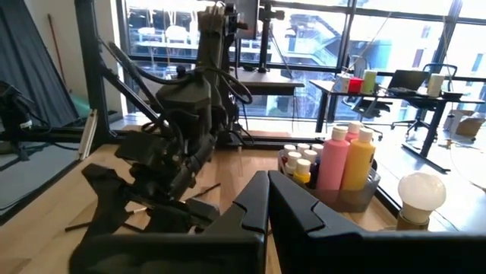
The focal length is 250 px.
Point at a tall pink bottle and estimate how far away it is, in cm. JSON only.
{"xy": [336, 145], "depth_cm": 48.5}
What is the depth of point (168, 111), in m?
0.291
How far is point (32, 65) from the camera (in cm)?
242.1
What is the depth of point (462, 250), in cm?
3.5
